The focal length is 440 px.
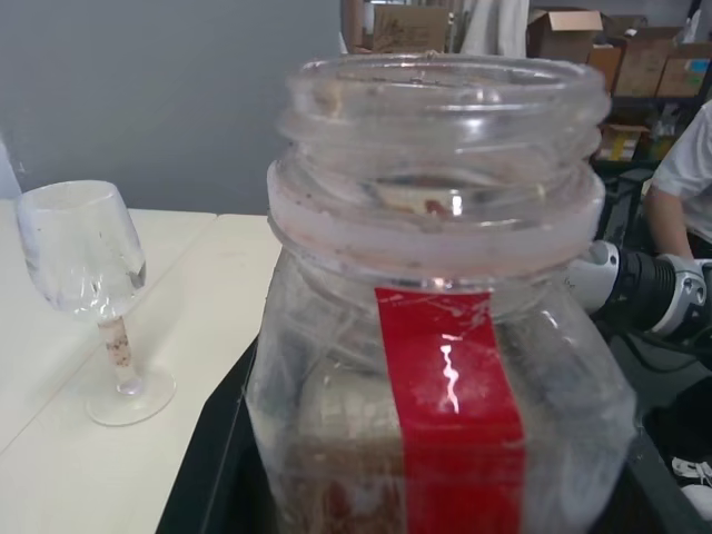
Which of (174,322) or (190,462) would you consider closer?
(190,462)

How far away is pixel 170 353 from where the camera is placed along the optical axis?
40.5 centimetres

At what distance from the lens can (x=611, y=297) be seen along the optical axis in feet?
0.993

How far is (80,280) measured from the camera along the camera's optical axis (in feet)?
0.874

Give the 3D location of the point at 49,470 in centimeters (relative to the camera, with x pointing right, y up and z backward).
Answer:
(-21.1, -14.0, -29.9)

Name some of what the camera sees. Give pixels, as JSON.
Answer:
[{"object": "bottle", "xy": [445, 368]}]

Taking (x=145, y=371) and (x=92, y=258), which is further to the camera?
(x=145, y=371)

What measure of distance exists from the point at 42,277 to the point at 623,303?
0.378 meters

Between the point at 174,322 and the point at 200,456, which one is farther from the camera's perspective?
the point at 174,322

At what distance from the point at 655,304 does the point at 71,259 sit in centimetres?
38.2

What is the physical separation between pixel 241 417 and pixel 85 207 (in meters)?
0.243

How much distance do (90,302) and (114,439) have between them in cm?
11.7

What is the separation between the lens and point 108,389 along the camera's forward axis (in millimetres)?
362

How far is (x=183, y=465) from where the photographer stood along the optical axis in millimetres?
61

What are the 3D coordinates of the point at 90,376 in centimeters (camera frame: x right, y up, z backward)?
(-22.7, -9.3, -37.3)

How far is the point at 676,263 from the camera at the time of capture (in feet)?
1.026

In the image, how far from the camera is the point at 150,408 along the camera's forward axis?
1.140ft

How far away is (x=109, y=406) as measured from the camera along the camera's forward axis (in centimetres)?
34.8
